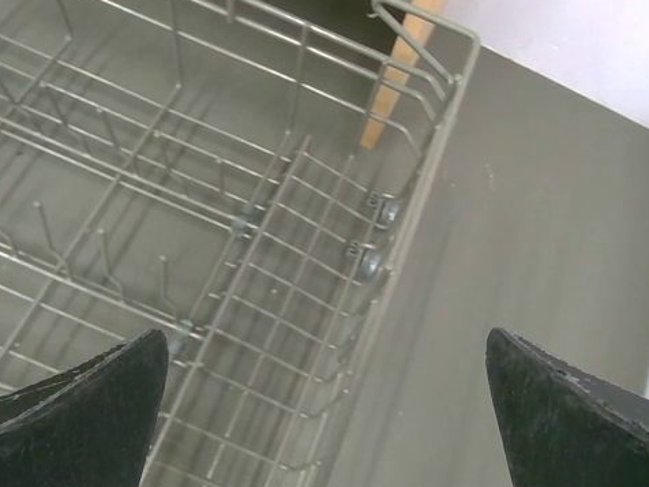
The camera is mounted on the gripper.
point (x=142, y=145) vs point (x=420, y=437) depth delta: 0.066 m
point (x=370, y=388) depth from viewpoint: 0.446 m
point (x=34, y=338) or point (x=123, y=360) farther away: Point (x=34, y=338)
front-most of point (x=494, y=340), point (x=567, y=115): Point (x=494, y=340)
point (x=123, y=360) distance from point (x=494, y=340): 0.095 m
